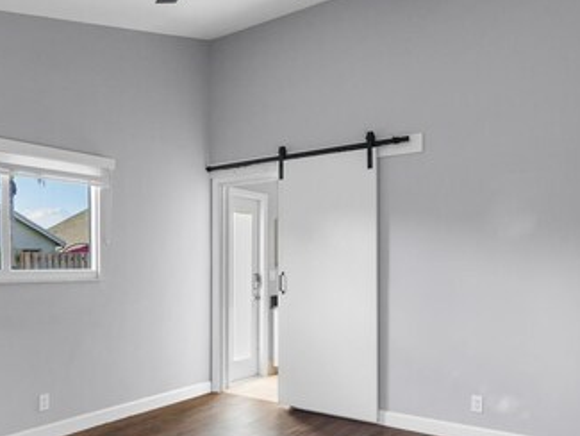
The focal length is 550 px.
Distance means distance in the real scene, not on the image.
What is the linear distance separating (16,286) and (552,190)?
3697 millimetres

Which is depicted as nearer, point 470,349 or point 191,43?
point 470,349

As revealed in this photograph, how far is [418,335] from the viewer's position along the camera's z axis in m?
4.16

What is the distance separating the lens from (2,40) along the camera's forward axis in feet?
12.3

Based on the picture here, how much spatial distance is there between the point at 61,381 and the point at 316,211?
8.05 feet

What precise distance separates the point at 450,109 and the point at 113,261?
9.37 feet

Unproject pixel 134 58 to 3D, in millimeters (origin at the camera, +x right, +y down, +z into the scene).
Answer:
(-1328, -1338, 4705)

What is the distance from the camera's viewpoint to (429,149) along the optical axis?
4.24 m

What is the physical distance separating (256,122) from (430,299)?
7.44 ft

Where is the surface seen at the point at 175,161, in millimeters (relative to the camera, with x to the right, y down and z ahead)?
(-1067, -507, 5059)

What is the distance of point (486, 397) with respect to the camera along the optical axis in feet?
12.6

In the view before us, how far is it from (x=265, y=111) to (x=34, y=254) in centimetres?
239

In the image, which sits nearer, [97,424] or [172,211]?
[97,424]

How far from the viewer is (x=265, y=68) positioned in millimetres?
5145

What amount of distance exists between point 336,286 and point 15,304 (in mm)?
2472

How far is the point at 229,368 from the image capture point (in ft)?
18.1

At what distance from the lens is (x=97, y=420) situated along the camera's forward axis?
4.12 m

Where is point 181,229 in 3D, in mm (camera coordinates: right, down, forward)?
(-1030, 118, 5075)

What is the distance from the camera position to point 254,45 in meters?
5.24

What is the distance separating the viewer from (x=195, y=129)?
5.31 m

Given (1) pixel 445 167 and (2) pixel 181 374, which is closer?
(1) pixel 445 167
